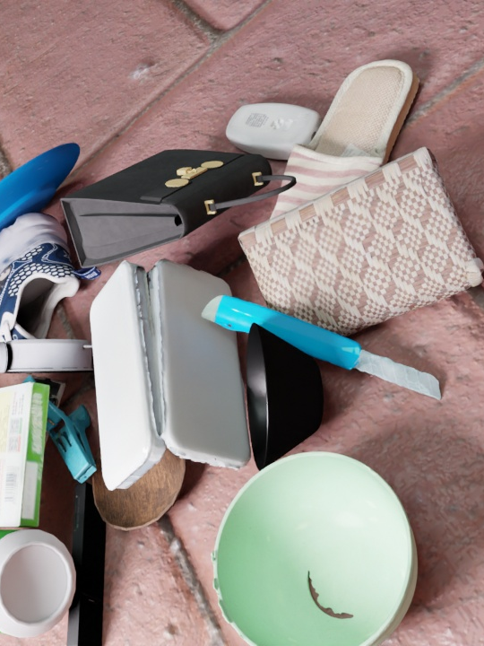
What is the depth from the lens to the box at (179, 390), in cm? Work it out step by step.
Edges: (126, 261), (126, 489)
Actual size parallel to the image plane ≈ 21.2 cm
Apparent size = 489 - 261 = 228 px
Focal length ≈ 820 px
Distance = focal length · actual size / apparent size = 820 · 21.2 / 228 = 76.2 cm
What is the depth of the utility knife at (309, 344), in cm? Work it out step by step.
Edges: (206, 305), (439, 383)
Actual size parallel to the image plane ≈ 20.9 cm
Apparent size = √((439 - 206)² + (383 - 305)²) = 246 px
Distance = focal length · actual size / apparent size = 820 · 20.9 / 246 = 69.7 cm
